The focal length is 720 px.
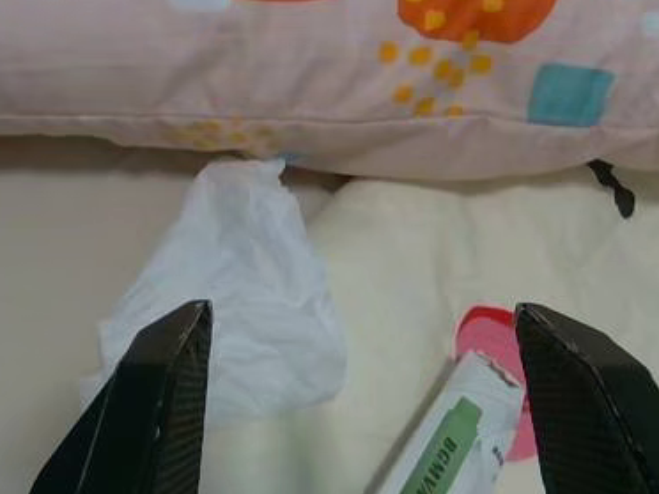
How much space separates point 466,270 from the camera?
1.153 feet

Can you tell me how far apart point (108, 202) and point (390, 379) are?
16.4 centimetres

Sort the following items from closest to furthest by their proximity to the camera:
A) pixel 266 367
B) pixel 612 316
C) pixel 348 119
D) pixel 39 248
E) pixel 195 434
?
pixel 195 434 → pixel 266 367 → pixel 348 119 → pixel 39 248 → pixel 612 316

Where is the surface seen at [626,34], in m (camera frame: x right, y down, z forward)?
(0.131, -0.093, 0.304)

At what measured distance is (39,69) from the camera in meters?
0.268

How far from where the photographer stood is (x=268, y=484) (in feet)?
0.904

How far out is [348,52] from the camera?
288mm

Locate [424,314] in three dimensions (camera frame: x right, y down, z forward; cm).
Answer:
(4.6, 3.2, 33.1)

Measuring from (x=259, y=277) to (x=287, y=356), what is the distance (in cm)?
3.7

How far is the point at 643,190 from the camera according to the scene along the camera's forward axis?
41.8 centimetres

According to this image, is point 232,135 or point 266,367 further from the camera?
point 232,135

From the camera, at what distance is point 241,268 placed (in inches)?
11.71

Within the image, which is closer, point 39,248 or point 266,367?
point 266,367

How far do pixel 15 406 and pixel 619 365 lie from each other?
277 millimetres

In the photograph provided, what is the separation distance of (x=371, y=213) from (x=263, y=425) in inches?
4.68

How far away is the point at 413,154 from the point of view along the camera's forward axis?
0.332 m

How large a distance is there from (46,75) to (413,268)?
18.4 cm

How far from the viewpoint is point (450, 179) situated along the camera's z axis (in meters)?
0.368

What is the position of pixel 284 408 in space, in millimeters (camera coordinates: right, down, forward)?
(-17, 65, 282)

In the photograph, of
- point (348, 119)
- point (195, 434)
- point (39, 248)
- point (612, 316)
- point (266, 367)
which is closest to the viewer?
point (195, 434)

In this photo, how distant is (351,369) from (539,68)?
154mm

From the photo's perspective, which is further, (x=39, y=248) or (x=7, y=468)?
(x=39, y=248)

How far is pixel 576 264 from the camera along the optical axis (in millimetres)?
380
